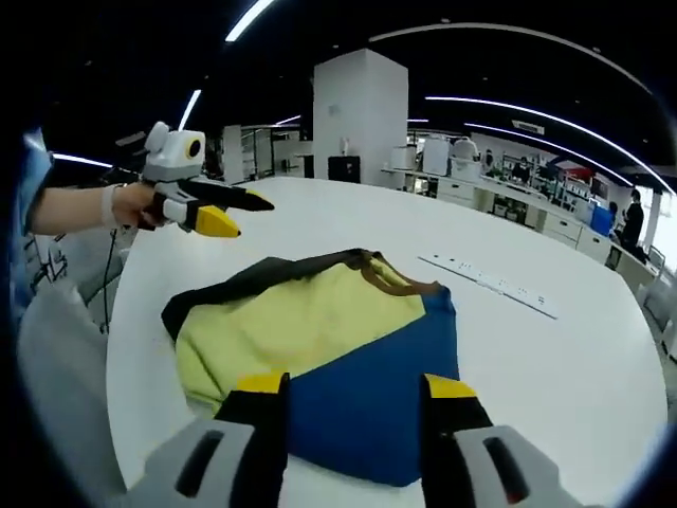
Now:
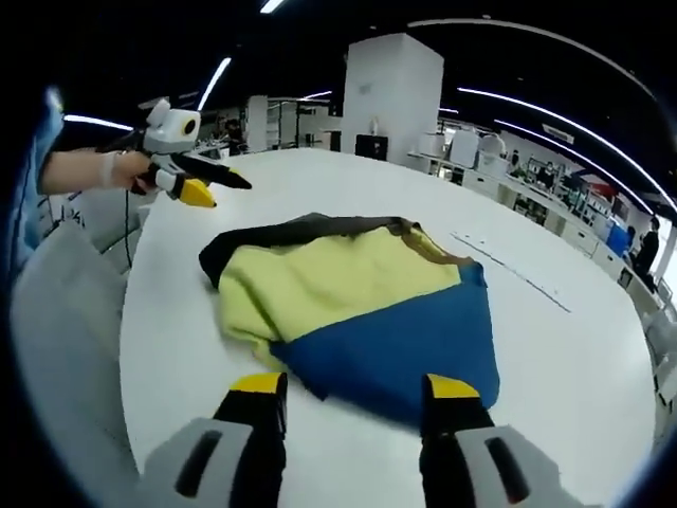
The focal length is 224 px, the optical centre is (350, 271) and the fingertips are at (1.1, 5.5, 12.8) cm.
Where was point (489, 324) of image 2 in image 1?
[455, 356]
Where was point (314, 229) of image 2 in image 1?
[266, 279]
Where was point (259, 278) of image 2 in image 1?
[209, 342]
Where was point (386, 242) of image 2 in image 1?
[344, 280]
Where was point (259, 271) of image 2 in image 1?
[209, 334]
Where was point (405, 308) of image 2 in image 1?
[363, 353]
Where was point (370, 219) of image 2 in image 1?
[326, 257]
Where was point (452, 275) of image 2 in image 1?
[415, 308]
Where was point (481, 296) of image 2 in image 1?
[449, 325]
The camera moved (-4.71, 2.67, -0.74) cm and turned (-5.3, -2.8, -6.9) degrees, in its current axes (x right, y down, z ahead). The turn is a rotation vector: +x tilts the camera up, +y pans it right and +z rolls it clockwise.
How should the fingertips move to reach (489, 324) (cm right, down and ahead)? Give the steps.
Match in image 1: (455, 356)
Lens distortion: too large to triangulate
Estimated depth ≈ 20.7 cm
Right of the camera ≈ 15.3 cm
Down from the camera ≈ 5.8 cm
From the fingertips = (right, down, depth) - fingertips = (15.3, 5.8, 20.7) - (1.1, 5.5, 12.8) = (14.2, 0.3, 7.9) cm
If I closed now, would that point be between the fingertips? no
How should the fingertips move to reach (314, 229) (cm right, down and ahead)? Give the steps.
Match in image 1: (266, 279)
Lens distortion: too large to triangulate
Estimated depth ≈ 28.1 cm
Right of the camera ≈ -4.6 cm
Down from the camera ≈ -5.4 cm
From the fingertips = (right, down, depth) - fingertips = (-4.6, -5.4, 28.1) - (1.1, 5.5, 12.8) = (-5.7, -10.9, 15.3) cm
If I closed now, would that point be between the fingertips? no
